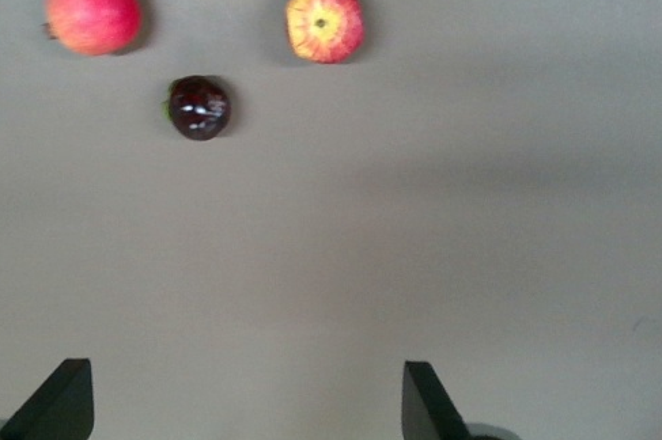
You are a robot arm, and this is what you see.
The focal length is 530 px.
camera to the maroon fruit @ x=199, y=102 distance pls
Somewhere near 48 cm.

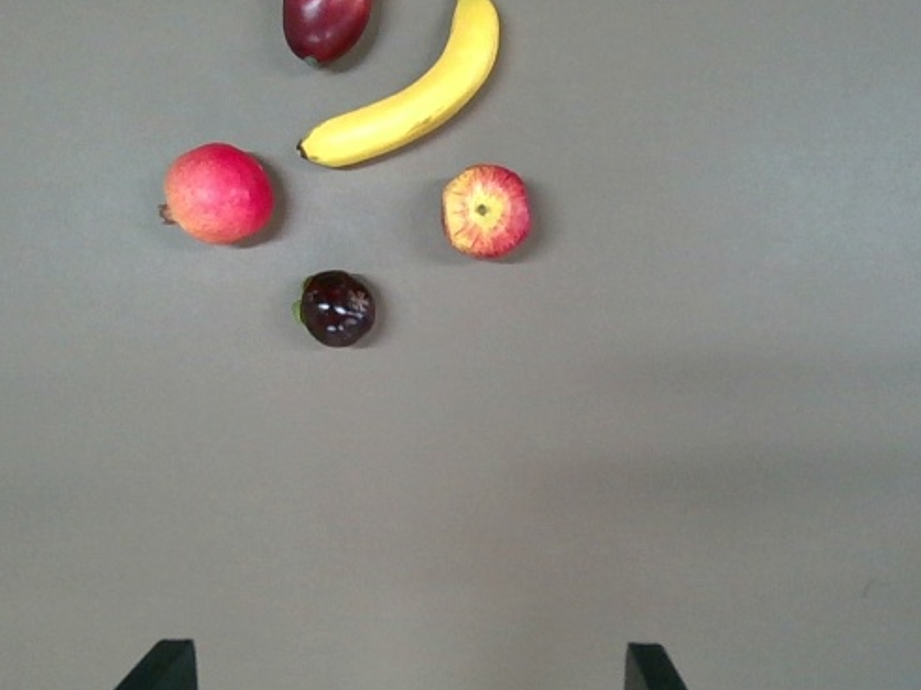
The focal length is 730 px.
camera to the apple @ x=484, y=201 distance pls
Somewhere near 53 cm.

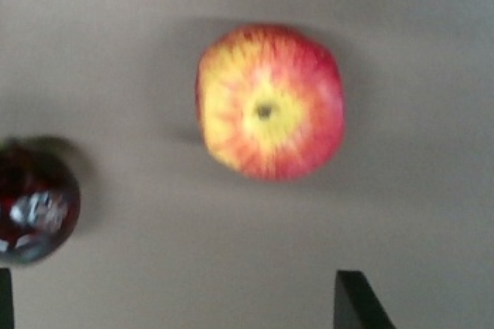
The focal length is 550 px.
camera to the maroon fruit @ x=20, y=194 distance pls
Somewhere near 26 cm.

